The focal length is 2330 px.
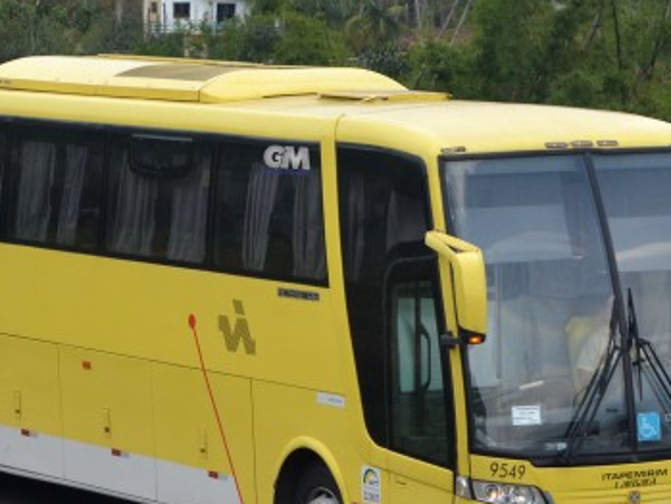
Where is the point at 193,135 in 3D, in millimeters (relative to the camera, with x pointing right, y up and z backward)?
(-945, 773, -15497)

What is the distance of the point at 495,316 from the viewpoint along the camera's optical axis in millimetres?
13013

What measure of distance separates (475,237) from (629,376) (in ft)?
3.81

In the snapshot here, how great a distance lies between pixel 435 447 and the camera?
43.3 ft

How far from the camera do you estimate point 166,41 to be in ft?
206

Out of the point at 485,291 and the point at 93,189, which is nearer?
the point at 485,291

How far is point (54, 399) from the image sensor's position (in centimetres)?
1675

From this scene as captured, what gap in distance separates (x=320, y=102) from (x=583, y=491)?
359 cm

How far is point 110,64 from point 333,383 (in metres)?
4.29

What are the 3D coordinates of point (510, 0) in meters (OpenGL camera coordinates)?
(3.44, 4.94, -46.16)

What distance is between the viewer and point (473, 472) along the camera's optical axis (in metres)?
12.9

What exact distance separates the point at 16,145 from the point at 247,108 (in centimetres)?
271

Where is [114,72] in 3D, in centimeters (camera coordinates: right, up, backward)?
(-161, 131, -1698)

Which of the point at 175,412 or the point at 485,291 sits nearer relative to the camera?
the point at 485,291

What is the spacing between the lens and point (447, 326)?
13.1 meters

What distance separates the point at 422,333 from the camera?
13.3 metres

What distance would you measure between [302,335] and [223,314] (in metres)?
0.88

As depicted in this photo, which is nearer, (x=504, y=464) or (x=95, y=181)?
(x=504, y=464)

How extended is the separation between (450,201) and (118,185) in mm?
3593

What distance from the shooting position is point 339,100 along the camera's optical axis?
15.3 m

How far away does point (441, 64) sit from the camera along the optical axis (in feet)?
154
